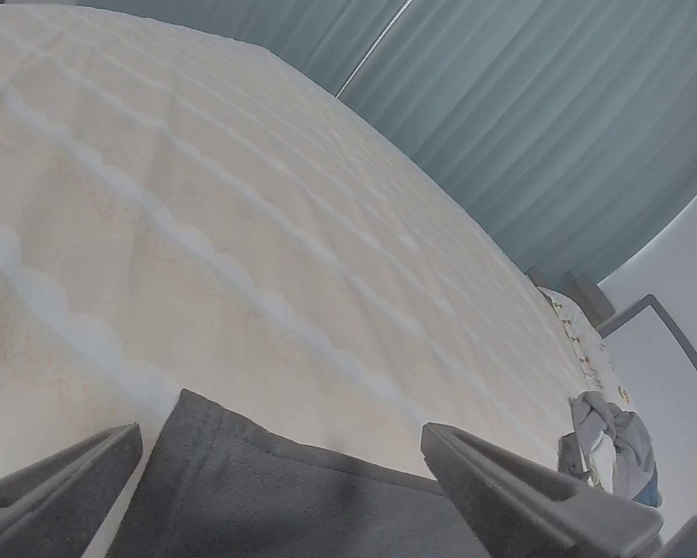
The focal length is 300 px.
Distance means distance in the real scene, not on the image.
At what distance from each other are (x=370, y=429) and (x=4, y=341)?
171 mm

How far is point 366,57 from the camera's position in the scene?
115.5 centimetres

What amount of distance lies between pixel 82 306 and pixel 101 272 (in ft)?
0.06

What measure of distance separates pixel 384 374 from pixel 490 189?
4.791 feet

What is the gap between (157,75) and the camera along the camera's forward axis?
0.25 metres

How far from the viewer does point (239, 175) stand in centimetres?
22.6

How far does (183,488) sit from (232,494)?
0.02 meters

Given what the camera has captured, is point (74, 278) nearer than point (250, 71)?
Yes

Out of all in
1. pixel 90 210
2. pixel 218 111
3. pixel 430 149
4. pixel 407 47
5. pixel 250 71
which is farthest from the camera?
pixel 430 149

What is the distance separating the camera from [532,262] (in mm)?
1592

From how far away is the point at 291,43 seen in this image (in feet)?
3.74

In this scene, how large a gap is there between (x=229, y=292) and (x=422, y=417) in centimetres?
14.8

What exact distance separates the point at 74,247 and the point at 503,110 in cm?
155.2

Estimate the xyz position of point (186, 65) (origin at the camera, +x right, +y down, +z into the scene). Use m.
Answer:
(-0.209, -0.303, 0.330)

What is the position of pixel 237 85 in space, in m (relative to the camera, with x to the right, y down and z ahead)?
(-0.156, -0.299, 0.397)

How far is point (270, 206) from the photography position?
227 millimetres

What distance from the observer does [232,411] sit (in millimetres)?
106

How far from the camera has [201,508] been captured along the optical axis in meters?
0.07

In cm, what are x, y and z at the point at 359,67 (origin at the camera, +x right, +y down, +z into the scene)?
(8.5, -90.7, 117.7)

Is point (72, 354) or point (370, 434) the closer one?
point (72, 354)

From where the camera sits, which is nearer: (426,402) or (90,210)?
(90,210)

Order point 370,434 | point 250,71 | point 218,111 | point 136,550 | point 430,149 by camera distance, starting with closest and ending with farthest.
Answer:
point 136,550 < point 370,434 < point 218,111 < point 250,71 < point 430,149

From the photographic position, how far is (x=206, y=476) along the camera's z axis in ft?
0.27
